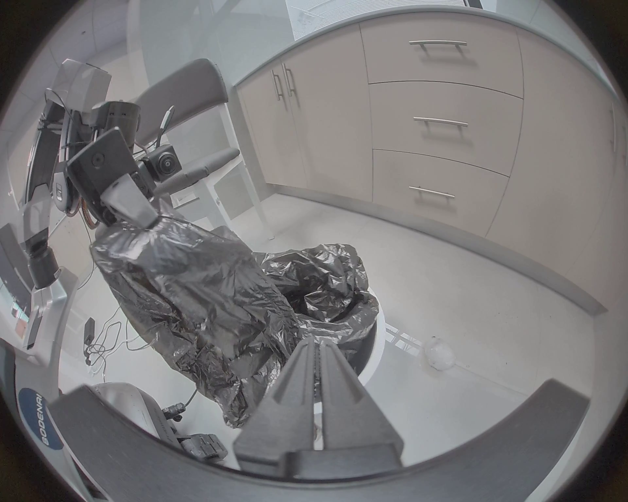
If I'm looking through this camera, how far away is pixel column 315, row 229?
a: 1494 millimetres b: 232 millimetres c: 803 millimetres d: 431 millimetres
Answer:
c
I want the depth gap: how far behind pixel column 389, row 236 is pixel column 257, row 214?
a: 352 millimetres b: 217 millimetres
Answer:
a
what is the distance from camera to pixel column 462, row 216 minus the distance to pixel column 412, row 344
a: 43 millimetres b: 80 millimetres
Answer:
b
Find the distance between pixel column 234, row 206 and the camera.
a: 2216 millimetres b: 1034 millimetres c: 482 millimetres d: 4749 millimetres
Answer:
b
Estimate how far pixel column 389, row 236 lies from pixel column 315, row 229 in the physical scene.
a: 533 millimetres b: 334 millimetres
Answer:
b
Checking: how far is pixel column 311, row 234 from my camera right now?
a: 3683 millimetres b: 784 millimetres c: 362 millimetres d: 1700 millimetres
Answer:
b
